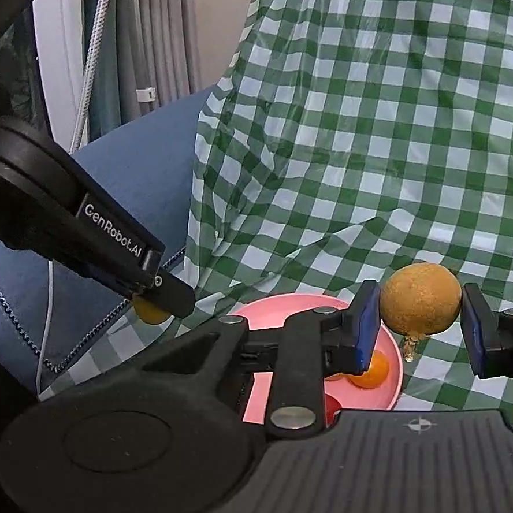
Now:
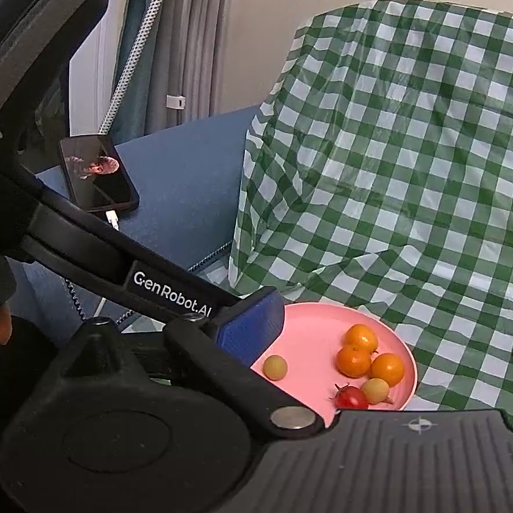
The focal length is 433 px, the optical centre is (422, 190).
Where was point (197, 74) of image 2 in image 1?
[170, 62]
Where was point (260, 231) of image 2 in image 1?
[230, 218]
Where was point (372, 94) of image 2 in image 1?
[340, 46]
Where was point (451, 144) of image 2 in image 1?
[434, 87]
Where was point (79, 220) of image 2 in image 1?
on the gripper
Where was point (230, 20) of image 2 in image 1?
out of view
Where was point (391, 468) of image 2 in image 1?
on the gripper
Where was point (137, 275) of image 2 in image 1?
on the gripper
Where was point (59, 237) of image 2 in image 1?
on the gripper
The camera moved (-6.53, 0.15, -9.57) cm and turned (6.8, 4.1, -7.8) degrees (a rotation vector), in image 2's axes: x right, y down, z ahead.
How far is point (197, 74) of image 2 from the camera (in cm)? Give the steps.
Match in image 1: (170, 62)
Lens distortion: too large to triangulate
Estimated depth ~ 102.2 cm
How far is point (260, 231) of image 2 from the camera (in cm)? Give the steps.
Match in image 1: (230, 218)
Lens distortion: too large to triangulate
Estimated depth ~ 61.5 cm
